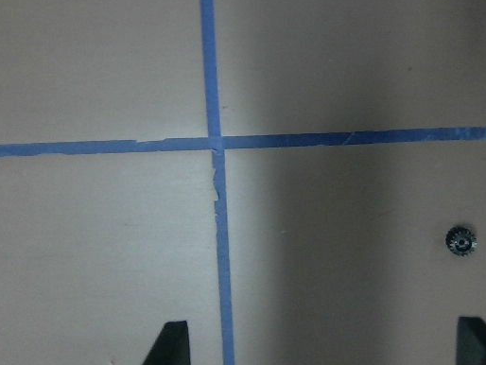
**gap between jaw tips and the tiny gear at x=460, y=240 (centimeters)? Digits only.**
23.3

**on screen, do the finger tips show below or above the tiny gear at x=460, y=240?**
below

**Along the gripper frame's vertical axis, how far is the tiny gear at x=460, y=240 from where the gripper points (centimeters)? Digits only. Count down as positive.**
2.1

